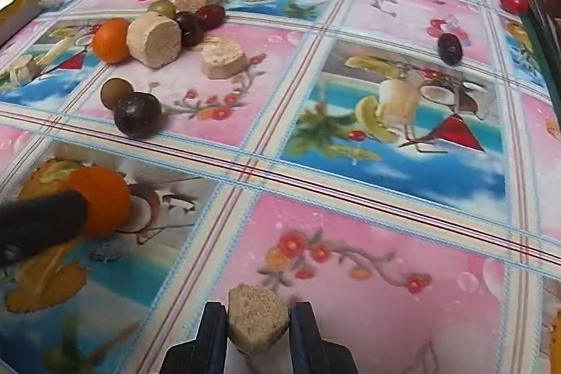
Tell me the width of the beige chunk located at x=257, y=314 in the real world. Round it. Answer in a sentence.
I'd estimate 2 centimetres.
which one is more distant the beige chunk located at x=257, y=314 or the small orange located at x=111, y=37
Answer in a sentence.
The small orange lies farther out.
